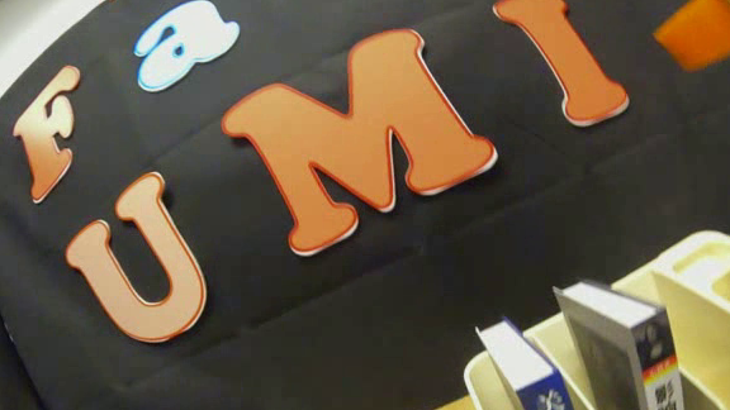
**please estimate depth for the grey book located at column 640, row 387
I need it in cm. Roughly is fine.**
Approximately 21cm.

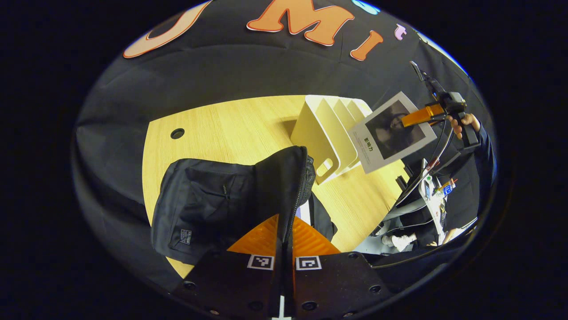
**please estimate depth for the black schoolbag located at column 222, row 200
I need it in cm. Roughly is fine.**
Approximately 29cm.

